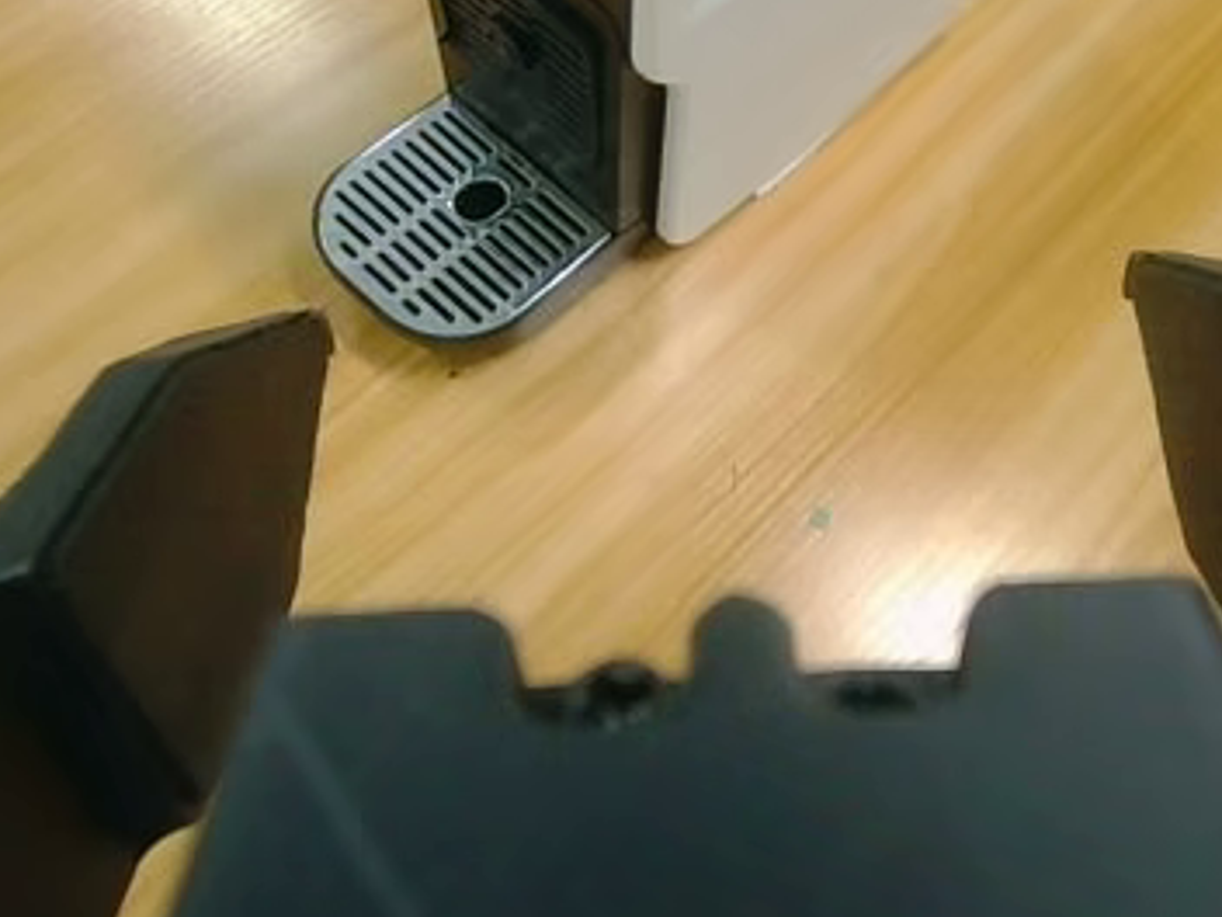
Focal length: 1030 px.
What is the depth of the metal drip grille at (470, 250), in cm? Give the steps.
Physical size ≈ 8.1 cm
Edges: (370, 149), (529, 309)
Apparent size = √((529 − 370)² + (309 − 149)²) = 226 px
Distance from the camera = focal length × physical size / apparent size = 1030 × 8.1 / 226 = 36.9 cm
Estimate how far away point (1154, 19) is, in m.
0.459
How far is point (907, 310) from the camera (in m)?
0.383
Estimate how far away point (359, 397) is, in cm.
34.6
